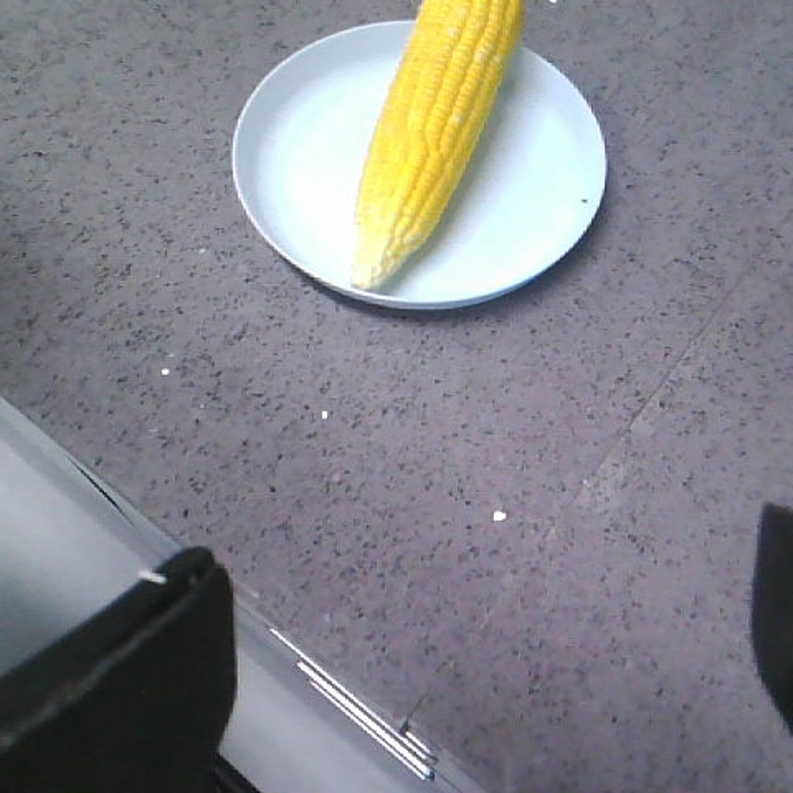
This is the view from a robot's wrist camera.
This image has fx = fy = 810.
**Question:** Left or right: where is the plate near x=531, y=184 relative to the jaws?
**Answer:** Right

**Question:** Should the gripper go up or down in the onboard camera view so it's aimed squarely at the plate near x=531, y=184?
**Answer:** Up

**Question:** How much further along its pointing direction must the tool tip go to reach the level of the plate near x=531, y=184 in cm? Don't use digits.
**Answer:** Thirty-three centimetres

